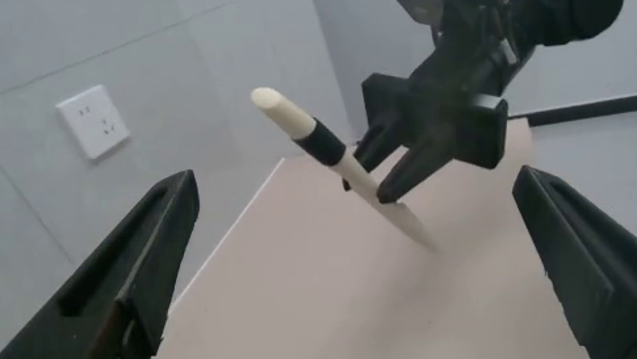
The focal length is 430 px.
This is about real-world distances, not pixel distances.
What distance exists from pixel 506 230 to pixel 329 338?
0.315m

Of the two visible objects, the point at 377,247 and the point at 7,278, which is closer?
the point at 7,278

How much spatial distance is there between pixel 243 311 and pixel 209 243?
0.222m

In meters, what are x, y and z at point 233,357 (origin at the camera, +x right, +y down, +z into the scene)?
(-0.118, 0.244, 0.578)

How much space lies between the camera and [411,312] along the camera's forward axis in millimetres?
552

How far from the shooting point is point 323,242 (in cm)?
76.2

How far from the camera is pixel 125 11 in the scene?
70.6 cm

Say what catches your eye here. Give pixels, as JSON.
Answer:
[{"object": "knife", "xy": [301, 121]}]

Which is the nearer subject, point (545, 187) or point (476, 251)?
point (545, 187)

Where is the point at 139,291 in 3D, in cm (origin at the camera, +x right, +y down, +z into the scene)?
(-3.6, 2.3, 8.7)

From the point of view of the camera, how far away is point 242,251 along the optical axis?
2.683 ft

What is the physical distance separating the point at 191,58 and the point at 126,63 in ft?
0.543

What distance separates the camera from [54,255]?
550 mm

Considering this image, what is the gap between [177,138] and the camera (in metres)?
0.792

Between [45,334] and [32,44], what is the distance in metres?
0.616

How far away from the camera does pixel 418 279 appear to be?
60.5 cm

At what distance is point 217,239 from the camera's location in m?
0.871
